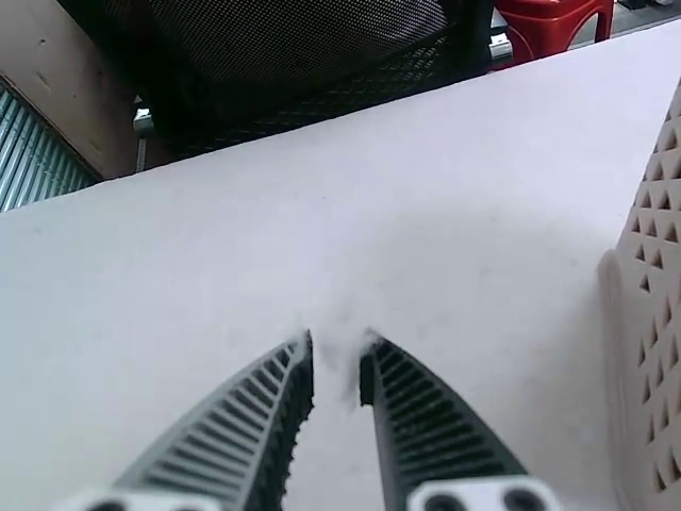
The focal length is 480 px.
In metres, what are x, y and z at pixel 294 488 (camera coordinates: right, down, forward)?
(-0.022, 0.105, 0.219)

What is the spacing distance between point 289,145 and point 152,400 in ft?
0.71

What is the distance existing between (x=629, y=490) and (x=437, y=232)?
162 mm

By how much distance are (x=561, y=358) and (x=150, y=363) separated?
222 mm

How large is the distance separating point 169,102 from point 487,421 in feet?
1.87

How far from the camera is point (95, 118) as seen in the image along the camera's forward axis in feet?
3.99

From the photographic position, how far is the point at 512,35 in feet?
3.78

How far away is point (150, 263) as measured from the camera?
33.1 cm

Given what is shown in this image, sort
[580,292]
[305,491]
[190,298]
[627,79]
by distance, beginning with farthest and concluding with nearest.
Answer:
[627,79], [190,298], [580,292], [305,491]

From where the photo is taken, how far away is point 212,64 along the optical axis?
0.57 m

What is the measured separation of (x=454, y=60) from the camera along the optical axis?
626 mm

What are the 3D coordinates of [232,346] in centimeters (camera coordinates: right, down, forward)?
(-6.2, 5.1, 27.4)

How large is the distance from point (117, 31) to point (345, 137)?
340mm

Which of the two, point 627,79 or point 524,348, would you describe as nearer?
point 524,348

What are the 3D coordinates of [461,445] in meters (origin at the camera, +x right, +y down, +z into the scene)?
(0.023, 0.036, 0.091)

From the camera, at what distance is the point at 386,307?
27.1 centimetres

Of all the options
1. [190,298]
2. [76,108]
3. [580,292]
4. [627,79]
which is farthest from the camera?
[76,108]

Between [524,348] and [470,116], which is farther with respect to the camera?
[470,116]

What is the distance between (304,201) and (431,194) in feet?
0.29

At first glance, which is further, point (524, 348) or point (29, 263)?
point (29, 263)

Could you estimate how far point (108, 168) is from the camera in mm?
1233

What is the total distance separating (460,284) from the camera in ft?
0.89

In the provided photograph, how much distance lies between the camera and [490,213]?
300 millimetres
